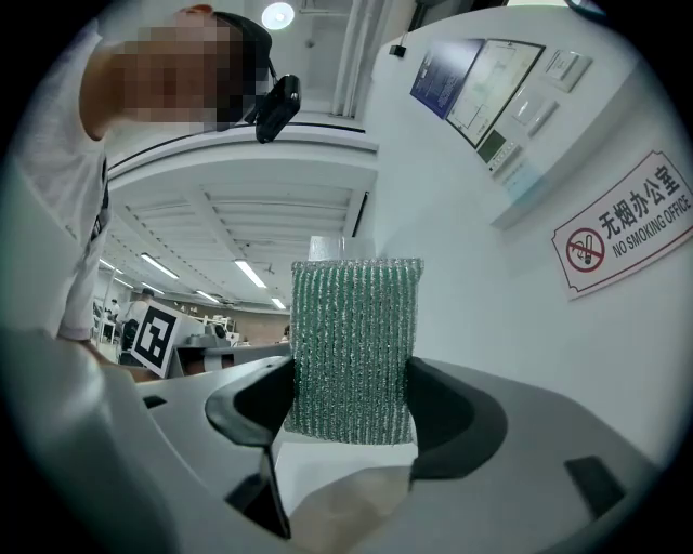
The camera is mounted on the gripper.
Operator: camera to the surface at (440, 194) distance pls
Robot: 18.3 inches
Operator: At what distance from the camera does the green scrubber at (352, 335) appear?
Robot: 3.4 inches
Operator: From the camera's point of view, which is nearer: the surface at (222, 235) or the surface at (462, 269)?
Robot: the surface at (462, 269)
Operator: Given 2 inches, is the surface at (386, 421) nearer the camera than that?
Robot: nope
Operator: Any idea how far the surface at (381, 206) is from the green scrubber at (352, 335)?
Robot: 45.0 inches
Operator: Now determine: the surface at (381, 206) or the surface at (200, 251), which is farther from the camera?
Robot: the surface at (200, 251)
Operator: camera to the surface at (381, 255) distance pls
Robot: 40.3 inches
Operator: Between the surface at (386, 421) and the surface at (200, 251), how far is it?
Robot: 152.5 inches
